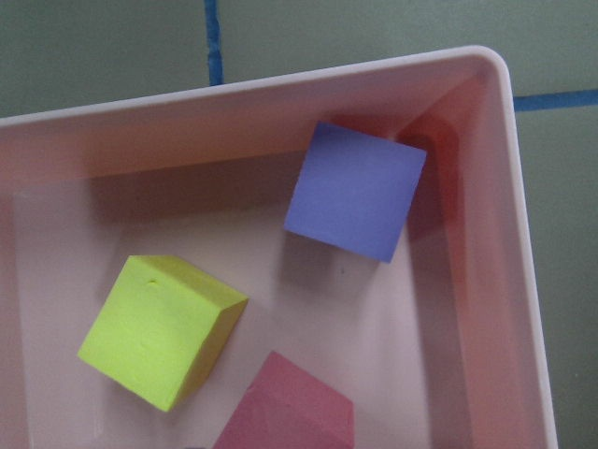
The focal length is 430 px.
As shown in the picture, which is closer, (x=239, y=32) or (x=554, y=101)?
(x=554, y=101)

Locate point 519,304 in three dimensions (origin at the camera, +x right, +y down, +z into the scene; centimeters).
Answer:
(9.5, 3.5, 18.8)

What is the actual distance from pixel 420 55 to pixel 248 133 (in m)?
0.107

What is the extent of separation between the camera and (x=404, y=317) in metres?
0.280

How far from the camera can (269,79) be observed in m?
0.195

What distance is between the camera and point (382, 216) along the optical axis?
227 millimetres

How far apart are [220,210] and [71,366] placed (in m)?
0.153

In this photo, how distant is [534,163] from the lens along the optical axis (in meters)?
0.279

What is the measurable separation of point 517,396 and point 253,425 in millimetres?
131

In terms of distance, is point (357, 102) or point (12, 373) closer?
point (357, 102)

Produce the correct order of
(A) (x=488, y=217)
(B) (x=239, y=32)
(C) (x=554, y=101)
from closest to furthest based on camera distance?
(A) (x=488, y=217) → (C) (x=554, y=101) → (B) (x=239, y=32)

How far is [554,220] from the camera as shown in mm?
276

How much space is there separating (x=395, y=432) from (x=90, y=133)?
255 mm

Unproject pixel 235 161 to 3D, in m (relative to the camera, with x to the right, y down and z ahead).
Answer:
(-0.045, -0.043, 0.299)

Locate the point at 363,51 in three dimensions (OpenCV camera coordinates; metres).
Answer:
(0.043, -0.117, 0.296)

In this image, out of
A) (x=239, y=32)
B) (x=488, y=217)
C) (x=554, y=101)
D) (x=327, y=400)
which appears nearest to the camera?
(x=488, y=217)

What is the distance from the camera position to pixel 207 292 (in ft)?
0.824

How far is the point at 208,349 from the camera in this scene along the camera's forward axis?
251mm

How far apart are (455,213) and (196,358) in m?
0.173

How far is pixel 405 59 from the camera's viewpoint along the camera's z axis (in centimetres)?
18.9

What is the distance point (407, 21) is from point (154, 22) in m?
0.180

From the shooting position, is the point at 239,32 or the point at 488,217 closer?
the point at 488,217

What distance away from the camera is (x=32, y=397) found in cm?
30.6
